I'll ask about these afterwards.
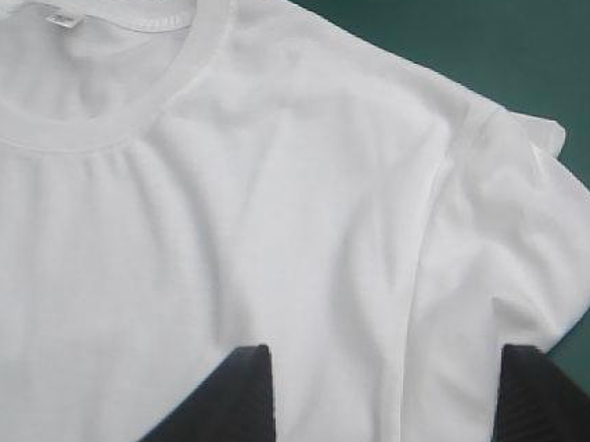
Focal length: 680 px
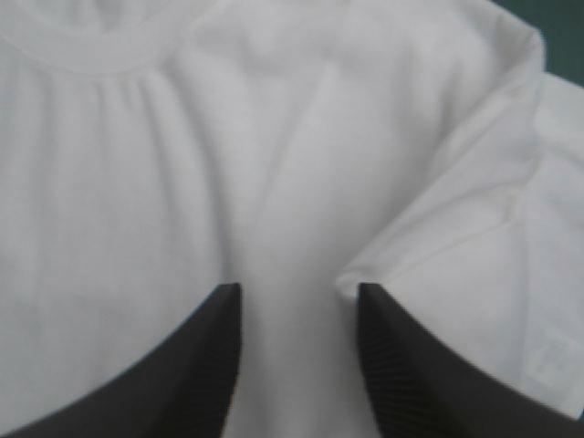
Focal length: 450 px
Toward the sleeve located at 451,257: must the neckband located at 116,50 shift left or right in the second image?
Right.

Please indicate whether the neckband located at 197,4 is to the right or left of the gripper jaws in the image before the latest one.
Left.

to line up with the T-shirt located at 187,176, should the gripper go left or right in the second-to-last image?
Left.

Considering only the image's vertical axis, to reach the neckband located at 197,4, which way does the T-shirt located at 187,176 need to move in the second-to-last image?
Up.

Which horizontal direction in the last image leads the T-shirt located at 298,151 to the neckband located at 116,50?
Left.

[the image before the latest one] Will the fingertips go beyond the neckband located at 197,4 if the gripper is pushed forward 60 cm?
Yes.

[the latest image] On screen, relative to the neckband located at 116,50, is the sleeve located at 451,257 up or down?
Down.

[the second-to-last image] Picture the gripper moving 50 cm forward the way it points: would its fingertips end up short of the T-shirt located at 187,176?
No.

